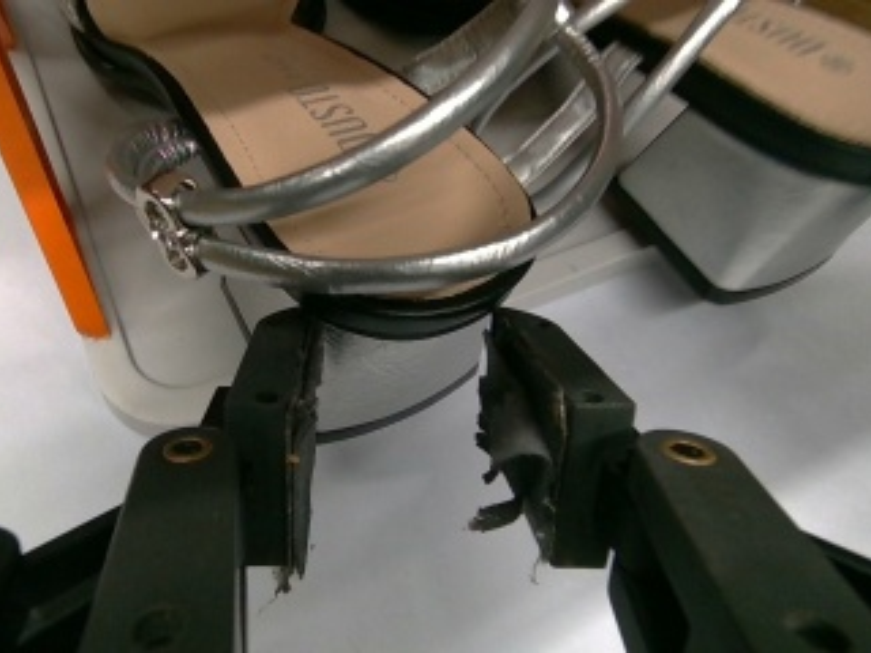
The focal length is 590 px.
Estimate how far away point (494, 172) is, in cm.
9.6
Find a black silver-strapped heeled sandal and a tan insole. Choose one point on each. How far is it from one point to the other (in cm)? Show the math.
Black silver-strapped heeled sandal: pixel (396, 235), depth: about 8.8 cm
Tan insole: pixel (823, 69), depth: about 13.6 cm
Offset across the image: about 11.3 cm
Depth offset = 13.6 - 8.8 = 4.8 cm
Distance = sqrt(offset across the image^2 + depth offset^2) = sqrt(11.3^2 + 4.8^2) = 12.3 cm
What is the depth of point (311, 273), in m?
0.077
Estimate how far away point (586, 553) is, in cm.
7.7
